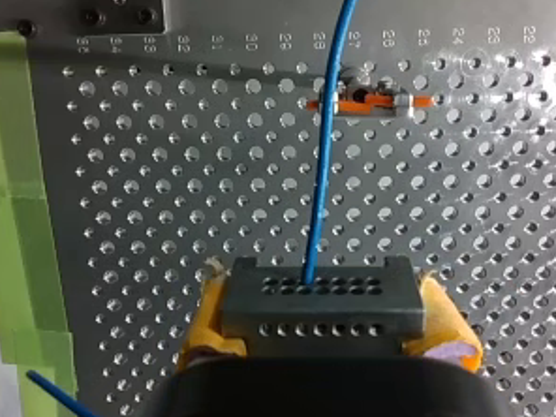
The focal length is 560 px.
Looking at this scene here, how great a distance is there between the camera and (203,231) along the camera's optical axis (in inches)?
14.39

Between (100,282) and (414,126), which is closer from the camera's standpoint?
(414,126)

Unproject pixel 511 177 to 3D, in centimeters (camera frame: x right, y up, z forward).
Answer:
(14.3, 1.9, 34.0)

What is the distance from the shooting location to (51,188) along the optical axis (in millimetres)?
367

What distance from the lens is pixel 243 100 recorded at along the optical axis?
1.127ft

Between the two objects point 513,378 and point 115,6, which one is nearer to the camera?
point 115,6

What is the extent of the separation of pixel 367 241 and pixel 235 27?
15.2cm

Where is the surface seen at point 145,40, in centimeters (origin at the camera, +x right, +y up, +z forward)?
(-7.7, 9.8, 34.0)

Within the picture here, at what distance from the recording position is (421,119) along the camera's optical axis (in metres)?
0.336

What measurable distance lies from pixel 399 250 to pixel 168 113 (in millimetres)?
167

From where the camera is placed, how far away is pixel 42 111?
35.6 cm

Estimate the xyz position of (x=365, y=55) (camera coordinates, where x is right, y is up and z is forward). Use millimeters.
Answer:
(51, 90, 331)

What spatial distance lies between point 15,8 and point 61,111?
62mm

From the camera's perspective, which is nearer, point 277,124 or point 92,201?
point 277,124

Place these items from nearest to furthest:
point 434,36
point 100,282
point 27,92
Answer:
point 434,36, point 27,92, point 100,282

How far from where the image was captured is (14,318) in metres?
0.392

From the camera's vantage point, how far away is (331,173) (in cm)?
34.8

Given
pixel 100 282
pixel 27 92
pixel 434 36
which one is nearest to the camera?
pixel 434 36

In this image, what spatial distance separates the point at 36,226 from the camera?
37.4cm

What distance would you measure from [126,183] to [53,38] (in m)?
0.093

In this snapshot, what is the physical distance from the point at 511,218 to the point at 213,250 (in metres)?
0.190

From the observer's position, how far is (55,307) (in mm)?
387

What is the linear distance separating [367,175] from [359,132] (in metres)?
0.027
